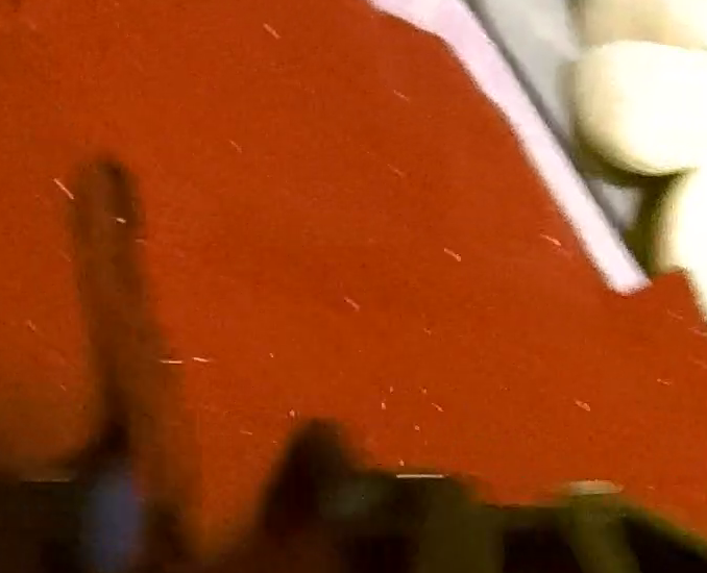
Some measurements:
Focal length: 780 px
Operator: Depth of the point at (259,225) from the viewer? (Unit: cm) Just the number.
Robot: 17.9
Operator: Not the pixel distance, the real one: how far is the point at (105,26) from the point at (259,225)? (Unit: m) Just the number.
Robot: 0.059
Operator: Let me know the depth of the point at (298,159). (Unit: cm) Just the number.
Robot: 19.5
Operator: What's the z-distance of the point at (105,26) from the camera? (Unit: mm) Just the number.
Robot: 167
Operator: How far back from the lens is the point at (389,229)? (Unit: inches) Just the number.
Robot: 8.3
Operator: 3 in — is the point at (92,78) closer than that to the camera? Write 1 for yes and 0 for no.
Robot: 0
